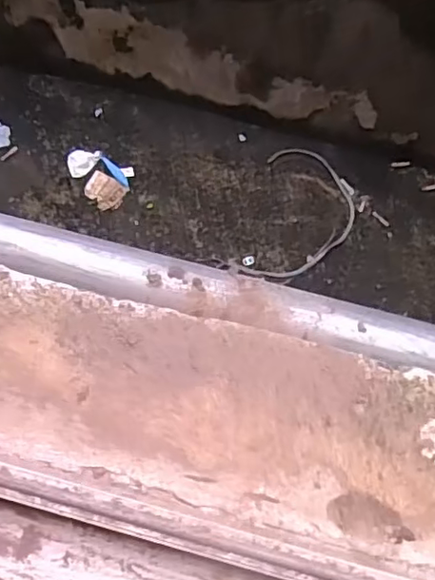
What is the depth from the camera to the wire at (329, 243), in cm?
135.9
